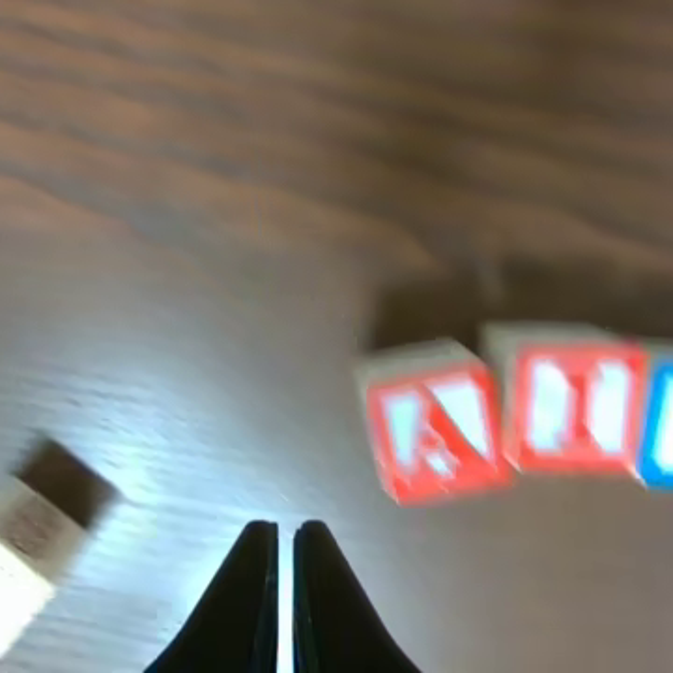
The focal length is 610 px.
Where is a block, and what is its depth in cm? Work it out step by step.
Location: (429, 389)
Edge pixels: (368, 434), (496, 408)
Span in pixels = sqrt((496 - 368)^2 + (434 - 408)^2) = 131 px
Actual span: about 3.1 cm
Depth = focal length * actual span / span in pixels = 610 * 3.1 / 131 = 14.4 cm
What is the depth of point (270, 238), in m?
0.170
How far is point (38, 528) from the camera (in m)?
0.170
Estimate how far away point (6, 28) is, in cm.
16.6
